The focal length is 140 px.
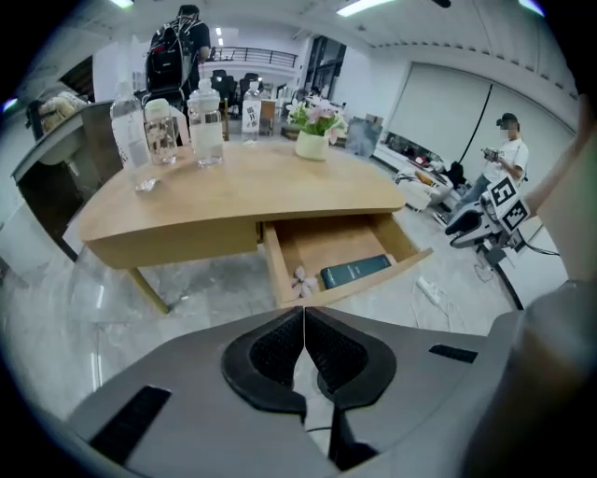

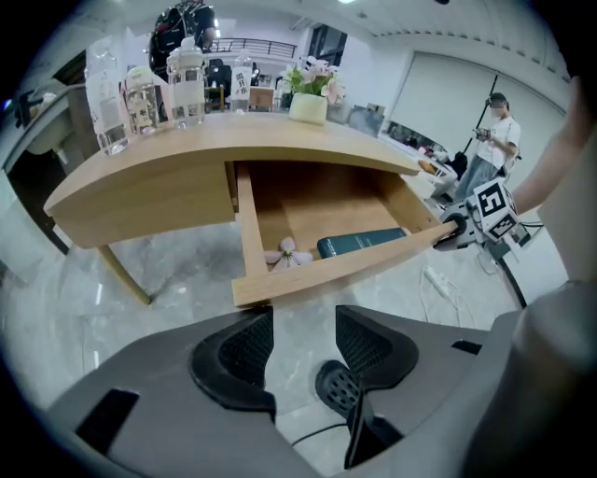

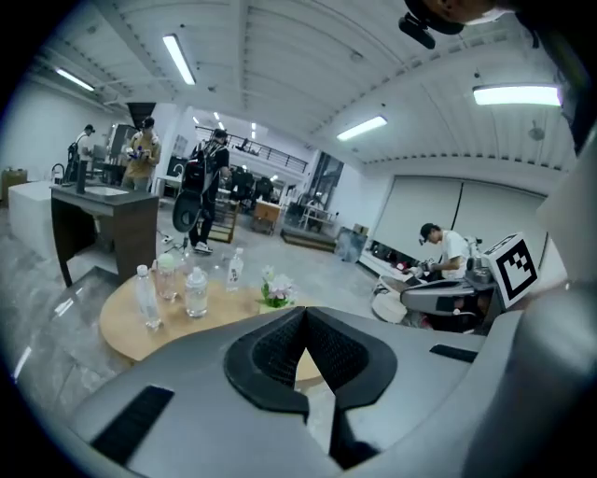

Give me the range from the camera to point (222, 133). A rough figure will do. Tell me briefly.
Depth: 133 centimeters.
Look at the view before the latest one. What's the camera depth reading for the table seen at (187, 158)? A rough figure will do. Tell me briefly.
About 11 centimeters from the camera.
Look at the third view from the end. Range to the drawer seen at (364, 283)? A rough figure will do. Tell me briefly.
Close to 19 centimeters.
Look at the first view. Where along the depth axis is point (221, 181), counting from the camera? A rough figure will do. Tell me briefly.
Roughly 24 centimeters from the viewpoint.
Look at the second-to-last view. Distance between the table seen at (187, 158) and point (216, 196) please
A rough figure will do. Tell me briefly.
Looks like 6 centimeters.
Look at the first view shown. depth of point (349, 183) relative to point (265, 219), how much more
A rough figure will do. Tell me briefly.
Around 13 centimeters, I think.
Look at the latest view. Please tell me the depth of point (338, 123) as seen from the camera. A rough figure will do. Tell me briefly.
Its depth is about 244 centimeters.
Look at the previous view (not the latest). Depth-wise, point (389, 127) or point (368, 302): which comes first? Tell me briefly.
Point (368, 302) is closer.
